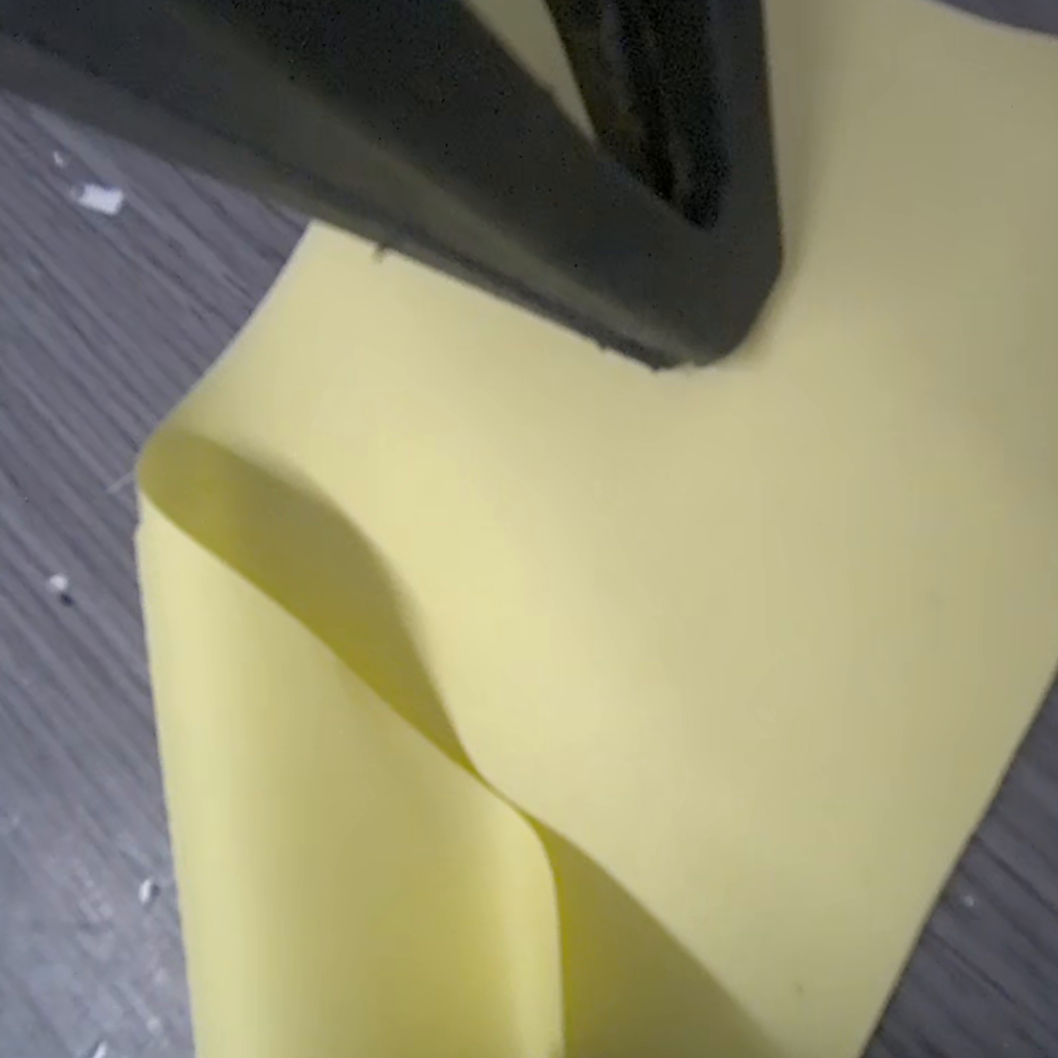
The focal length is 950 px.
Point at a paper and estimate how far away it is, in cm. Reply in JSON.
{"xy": [751, 621], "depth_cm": 10.4}
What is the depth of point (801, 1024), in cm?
9.7
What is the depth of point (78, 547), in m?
0.115
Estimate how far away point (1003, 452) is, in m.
0.104
